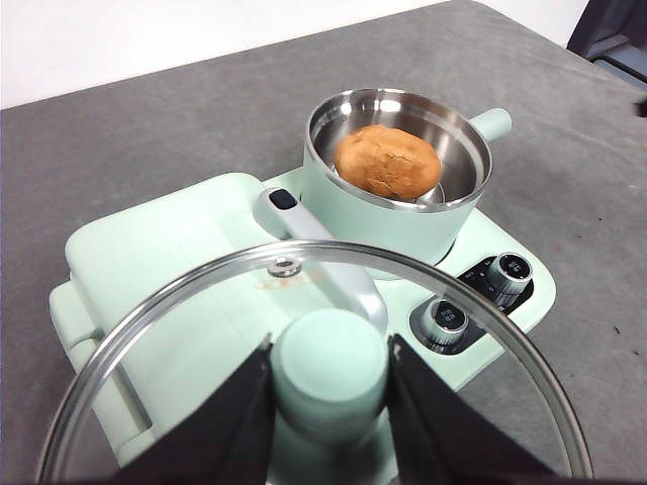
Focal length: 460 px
Operator: What's the 3D distance the green knob at <329, 369> to the spot at pixel <51, 130>? Measure in metres. Digits only.
Robot: 0.568
Operator: Give me the depth of the spot at pixel <246, 59>. Measure in metres. Digits only.
Robot: 0.703
Operator: The spot at pixel <407, 447> — depth? Measure in metres. Digits only.
Robot: 0.098
Operator: Say how far the spot at pixel <246, 59> is from the spot at pixel <206, 74>. Measure in metres. Digits only.
Robot: 0.074
Operator: Which of the two, the green knob at <329, 369> or the spot at pixel <511, 440>, is further from the camera?
Robot: green knob at <329, 369>
